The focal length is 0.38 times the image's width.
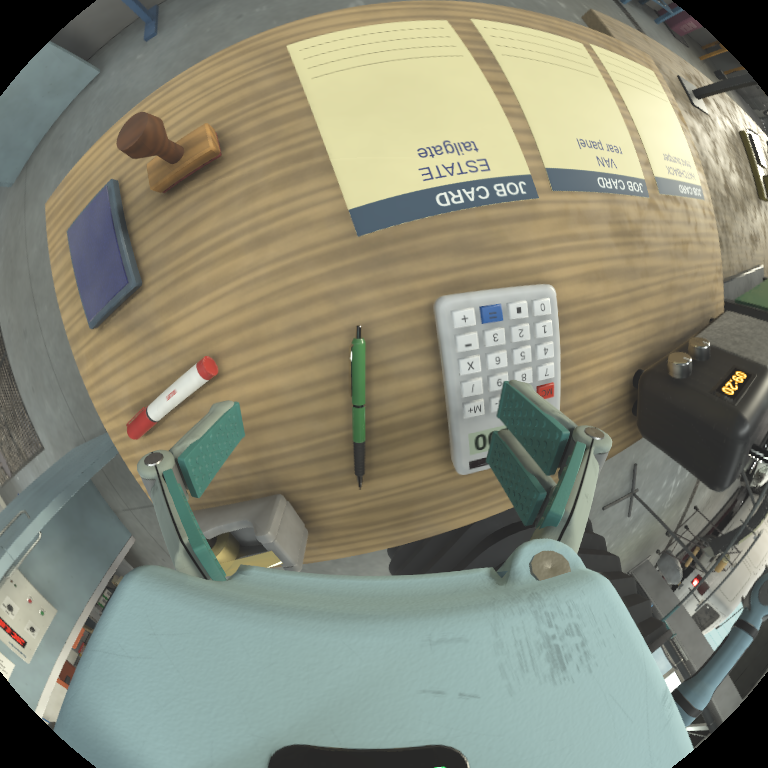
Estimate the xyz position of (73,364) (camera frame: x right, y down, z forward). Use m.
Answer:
(-1.987, -0.125, 1.074)

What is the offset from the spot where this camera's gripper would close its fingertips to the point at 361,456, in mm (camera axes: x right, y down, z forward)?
(-11, 41, 99)

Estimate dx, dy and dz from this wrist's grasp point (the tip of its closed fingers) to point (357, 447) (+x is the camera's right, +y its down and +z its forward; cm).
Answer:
(-1.4, 3.3, 9.5)

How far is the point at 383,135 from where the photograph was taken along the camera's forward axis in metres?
0.15

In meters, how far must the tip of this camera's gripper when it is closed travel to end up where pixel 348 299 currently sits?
0.10

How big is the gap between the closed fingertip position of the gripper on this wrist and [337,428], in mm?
105

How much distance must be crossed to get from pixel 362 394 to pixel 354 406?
11mm

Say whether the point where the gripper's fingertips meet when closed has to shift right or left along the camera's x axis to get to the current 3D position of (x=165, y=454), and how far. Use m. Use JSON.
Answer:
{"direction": "left", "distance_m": 0.068}

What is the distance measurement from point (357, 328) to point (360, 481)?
0.13 metres

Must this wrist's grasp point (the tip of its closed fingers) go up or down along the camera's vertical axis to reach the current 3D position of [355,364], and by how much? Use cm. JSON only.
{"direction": "up", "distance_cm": 3.1}

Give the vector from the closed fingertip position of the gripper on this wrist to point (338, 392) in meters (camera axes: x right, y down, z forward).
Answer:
(-0.028, -0.011, 0.089)

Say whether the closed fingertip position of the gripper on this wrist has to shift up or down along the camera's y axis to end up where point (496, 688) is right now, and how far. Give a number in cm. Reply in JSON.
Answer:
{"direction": "down", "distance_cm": 1.6}

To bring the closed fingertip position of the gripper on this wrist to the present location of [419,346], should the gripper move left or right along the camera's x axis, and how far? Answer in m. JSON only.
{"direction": "right", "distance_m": 0.033}

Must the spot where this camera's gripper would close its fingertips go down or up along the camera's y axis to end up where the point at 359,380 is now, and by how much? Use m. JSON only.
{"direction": "up", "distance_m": 0.020}

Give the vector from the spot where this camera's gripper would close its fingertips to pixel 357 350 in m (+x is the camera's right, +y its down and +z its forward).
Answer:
(-0.011, -0.041, 0.069)

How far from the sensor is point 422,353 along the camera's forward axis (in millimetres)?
211

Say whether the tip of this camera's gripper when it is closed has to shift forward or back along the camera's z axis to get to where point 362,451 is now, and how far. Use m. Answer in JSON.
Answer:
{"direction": "forward", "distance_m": 0.097}

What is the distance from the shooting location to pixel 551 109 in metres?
0.14

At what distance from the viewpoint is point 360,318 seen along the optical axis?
0.658ft
